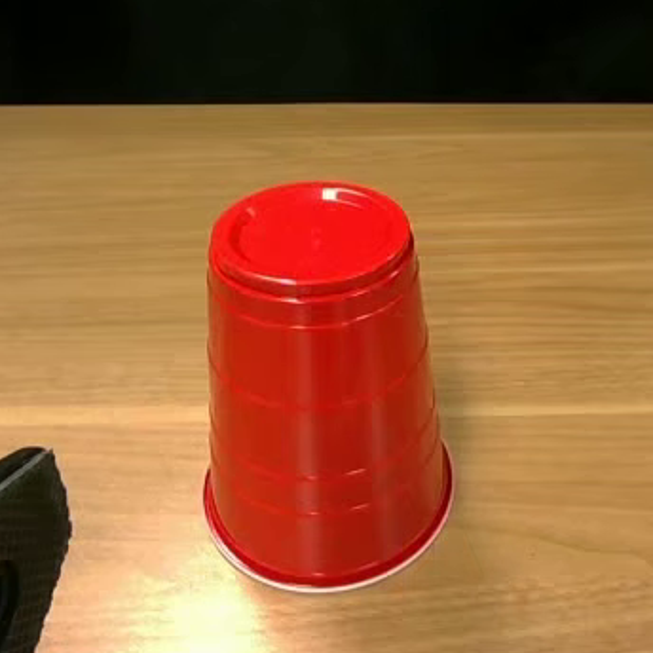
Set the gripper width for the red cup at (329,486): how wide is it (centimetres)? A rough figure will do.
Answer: Approx. 7 centimetres
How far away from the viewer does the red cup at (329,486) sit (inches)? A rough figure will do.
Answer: Approx. 9 inches
